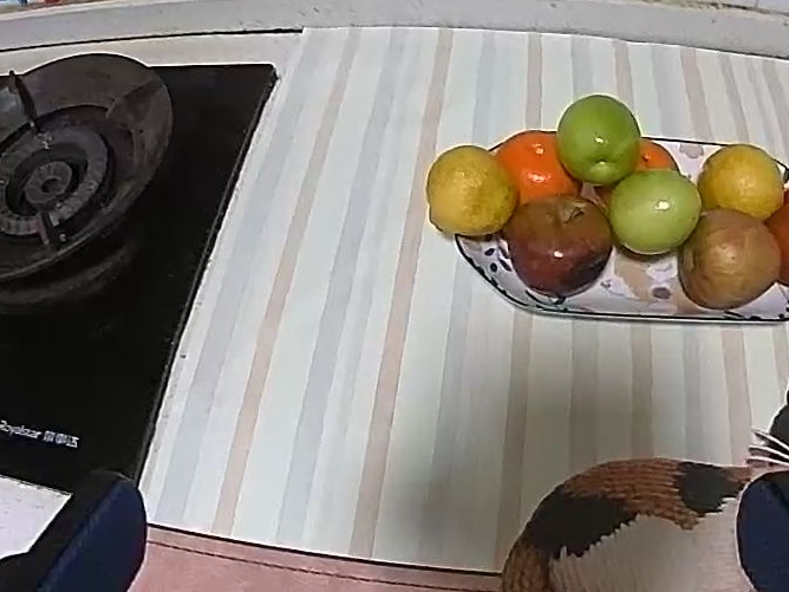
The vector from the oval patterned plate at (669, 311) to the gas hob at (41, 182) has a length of 49.9 centimetres.
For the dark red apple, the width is 6.3 centimetres.
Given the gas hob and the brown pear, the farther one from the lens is the gas hob.
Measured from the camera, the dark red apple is 43.4 centimetres away.
